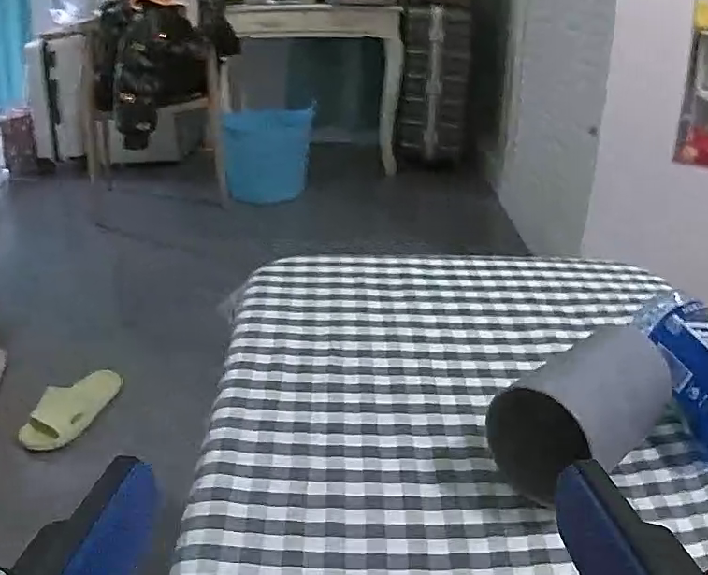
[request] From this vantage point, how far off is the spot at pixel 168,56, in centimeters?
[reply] about 157.1 cm
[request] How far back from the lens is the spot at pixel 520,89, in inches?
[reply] about 72.9 in
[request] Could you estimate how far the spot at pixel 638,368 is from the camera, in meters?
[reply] about 0.287 m
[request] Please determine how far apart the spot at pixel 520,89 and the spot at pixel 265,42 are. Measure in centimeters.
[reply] about 125.9 cm
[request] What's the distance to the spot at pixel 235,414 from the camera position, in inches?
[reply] about 13.4 in
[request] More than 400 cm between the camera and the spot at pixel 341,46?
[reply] no
